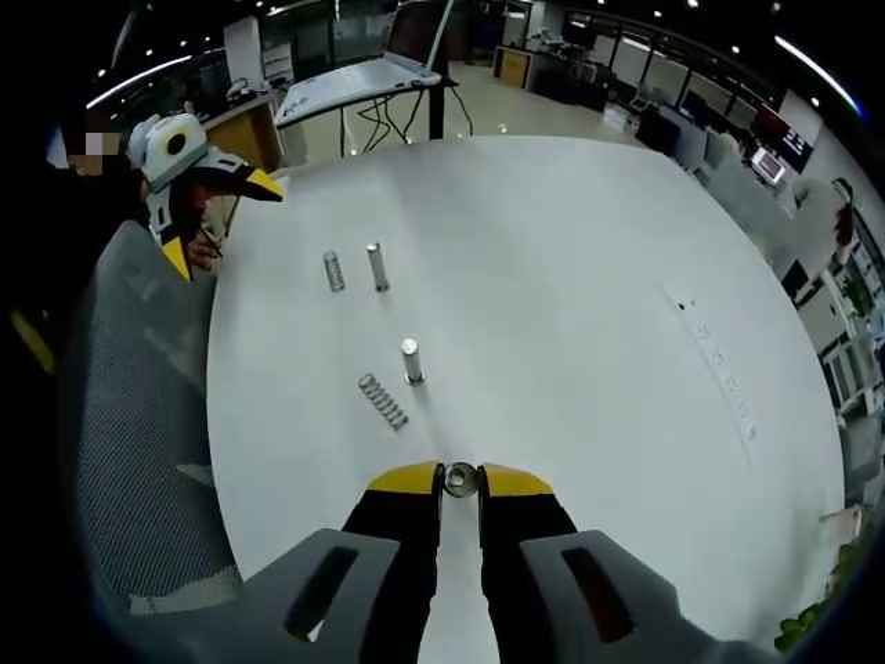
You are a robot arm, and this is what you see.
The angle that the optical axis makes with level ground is 60 degrees.
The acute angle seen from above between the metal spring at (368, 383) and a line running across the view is 48 degrees.
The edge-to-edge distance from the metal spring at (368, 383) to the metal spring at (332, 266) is 4.1 inches.
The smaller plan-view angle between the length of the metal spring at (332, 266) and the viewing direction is 25 degrees.
